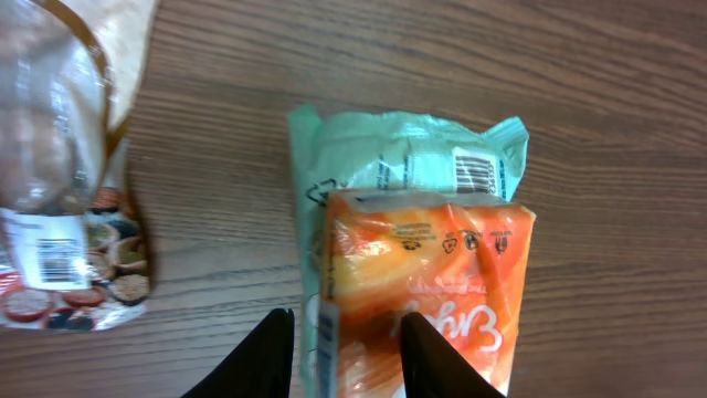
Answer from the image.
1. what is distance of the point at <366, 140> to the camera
approximately 11.1 cm
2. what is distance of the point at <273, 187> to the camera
approximately 20.9 cm
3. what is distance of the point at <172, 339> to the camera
approximately 22.0 cm
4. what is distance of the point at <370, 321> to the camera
approximately 9.1 cm
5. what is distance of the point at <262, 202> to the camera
approximately 21.0 cm
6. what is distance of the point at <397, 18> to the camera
approximately 19.9 cm
